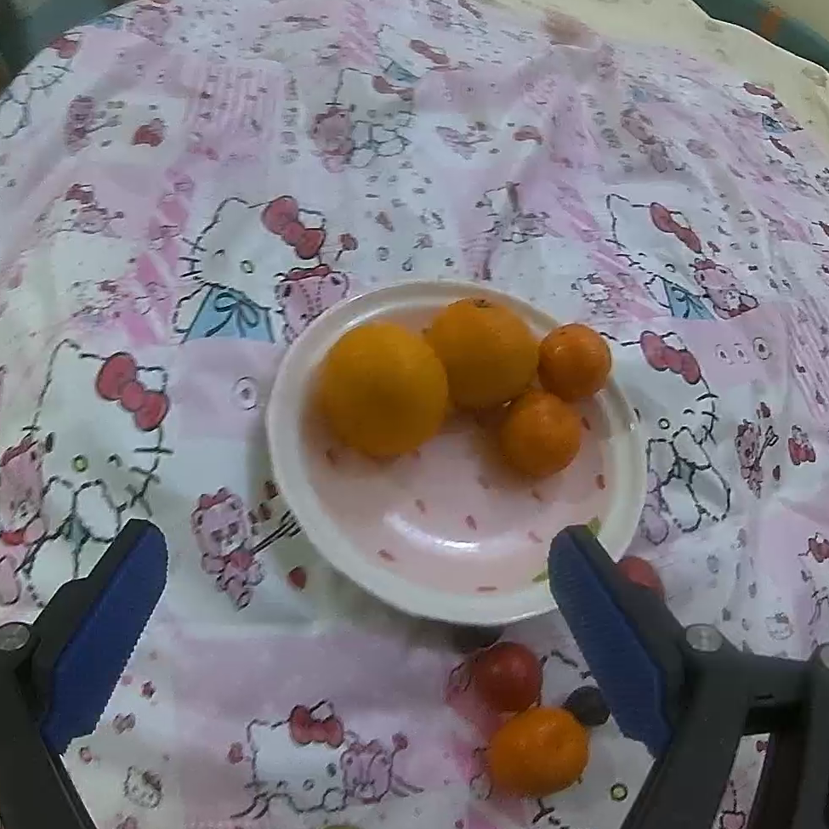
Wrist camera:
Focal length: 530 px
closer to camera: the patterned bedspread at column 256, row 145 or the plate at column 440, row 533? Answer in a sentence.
The nearer to the camera, of the patterned bedspread at column 256, row 145 and the plate at column 440, row 533, is the plate.

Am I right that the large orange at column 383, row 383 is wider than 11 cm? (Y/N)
N

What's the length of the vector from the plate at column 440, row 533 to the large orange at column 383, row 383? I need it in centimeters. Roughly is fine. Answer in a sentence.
In the real scene, the plate at column 440, row 533 and the large orange at column 383, row 383 are separated by 8 cm, point to point.

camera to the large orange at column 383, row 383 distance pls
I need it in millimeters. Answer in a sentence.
In camera coordinates, the large orange at column 383, row 383 has a depth of 230 mm.

